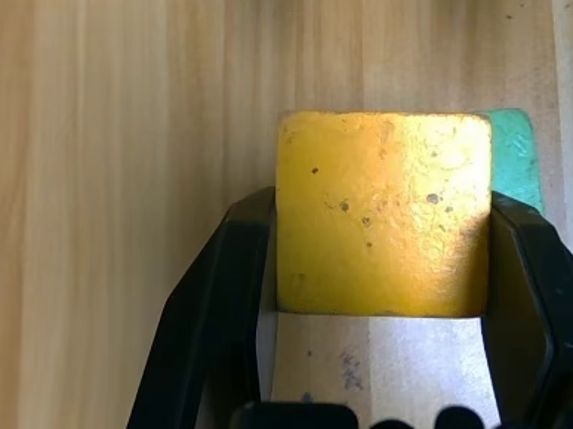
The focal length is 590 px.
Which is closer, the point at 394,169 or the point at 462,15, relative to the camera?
the point at 394,169

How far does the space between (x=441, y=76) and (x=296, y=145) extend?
0.468 ft

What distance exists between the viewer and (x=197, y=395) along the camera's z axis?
7.1cm

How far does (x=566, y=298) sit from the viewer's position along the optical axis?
0.081 metres

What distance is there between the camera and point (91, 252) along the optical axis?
9.46 inches

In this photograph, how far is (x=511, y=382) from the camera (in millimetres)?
89

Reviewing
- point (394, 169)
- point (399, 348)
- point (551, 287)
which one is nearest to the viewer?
point (551, 287)

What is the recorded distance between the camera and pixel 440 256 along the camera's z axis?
10.6cm

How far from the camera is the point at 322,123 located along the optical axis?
108 millimetres

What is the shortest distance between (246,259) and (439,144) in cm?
4.1

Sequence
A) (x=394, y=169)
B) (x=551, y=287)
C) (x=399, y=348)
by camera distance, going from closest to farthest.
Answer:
(x=551, y=287) → (x=394, y=169) → (x=399, y=348)

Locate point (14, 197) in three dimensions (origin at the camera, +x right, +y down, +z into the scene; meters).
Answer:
(-0.109, -0.007, 0.245)

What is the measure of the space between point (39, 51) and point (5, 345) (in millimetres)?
120

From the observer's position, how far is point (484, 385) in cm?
22.1

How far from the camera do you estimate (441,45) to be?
23.1 cm

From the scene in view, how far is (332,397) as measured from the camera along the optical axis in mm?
227

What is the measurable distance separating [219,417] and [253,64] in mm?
186

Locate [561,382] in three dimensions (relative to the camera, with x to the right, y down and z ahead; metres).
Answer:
(0.037, 0.022, 0.076)

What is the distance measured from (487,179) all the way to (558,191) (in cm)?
13.8

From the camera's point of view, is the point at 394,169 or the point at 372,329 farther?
the point at 372,329

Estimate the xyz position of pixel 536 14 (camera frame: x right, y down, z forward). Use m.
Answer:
(0.103, -0.082, 0.227)

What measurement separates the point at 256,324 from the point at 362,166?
0.039 metres

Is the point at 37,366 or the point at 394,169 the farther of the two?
the point at 37,366
